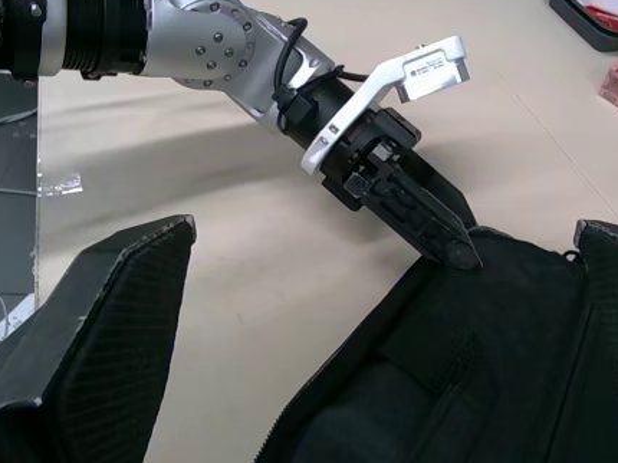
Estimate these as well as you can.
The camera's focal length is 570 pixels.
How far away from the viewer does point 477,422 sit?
10.5 inches.

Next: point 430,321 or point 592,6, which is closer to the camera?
Point 430,321.

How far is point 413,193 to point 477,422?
4.7 inches.

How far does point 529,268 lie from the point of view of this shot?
12.5 inches.

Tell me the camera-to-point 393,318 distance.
12.0 inches.

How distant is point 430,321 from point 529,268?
2.7 inches.

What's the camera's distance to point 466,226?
13.3 inches.

